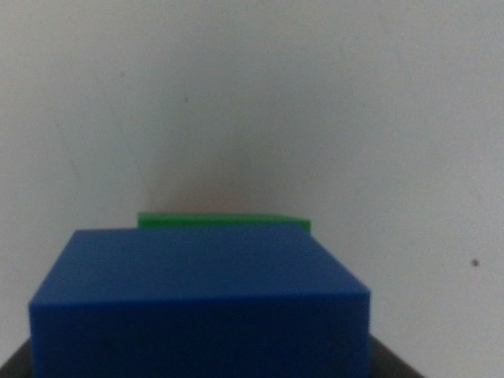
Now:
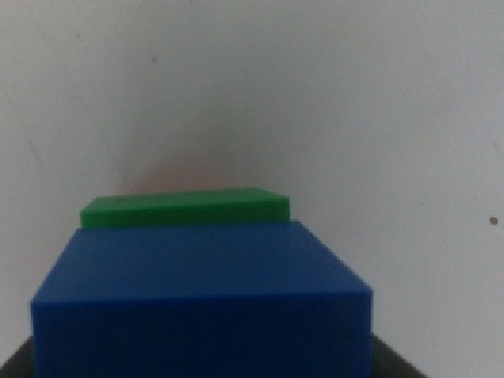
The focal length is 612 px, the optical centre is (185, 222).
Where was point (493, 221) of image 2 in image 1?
[475, 263]
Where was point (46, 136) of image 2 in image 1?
[87, 157]
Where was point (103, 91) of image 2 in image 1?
[141, 122]
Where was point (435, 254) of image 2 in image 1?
[422, 288]
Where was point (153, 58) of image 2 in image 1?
[187, 98]
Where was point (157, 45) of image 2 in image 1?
[191, 86]
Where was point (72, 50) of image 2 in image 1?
[117, 85]
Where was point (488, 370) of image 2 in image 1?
out of view
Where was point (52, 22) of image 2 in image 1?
[101, 59]
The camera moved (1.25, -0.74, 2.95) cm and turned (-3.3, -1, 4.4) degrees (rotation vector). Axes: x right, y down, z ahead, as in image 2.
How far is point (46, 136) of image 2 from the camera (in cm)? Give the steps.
Match in image 1: (87, 157)
Lens distortion: small
With the camera's turn undone = (87, 157) rotated by (3.3, 1, -4.4) degrees = (91, 129)
Disparity in x = 91 − 46 = 45 px
Pixels from centre = 91 − 185 = -94 px
Depth = (focal length × move right − pixels from centre × move ahead) / disparity = (612 × 1.25 − (-94) × 2.95) / 45 = (765 − (-277.3)) / 45 = 1042.3 / 45 = 23.2 cm
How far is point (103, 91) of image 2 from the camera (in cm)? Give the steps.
Match in image 1: (141, 122)
Lens distortion: small
With the camera's turn undone = (141, 122) rotated by (3.3, 1, -4.4) degrees = (142, 89)
Disparity in x = 142 − 103 = 39 px
Pixels from centre = 142 − 185 = -43 px
Depth = (focal length × move right − pixels from centre × move ahead) / disparity = (612 × 1.25 − (-43) × 2.95) / 39 = (765 − (-126.85)) / 39 = 891.85 / 39 = 22.9 cm
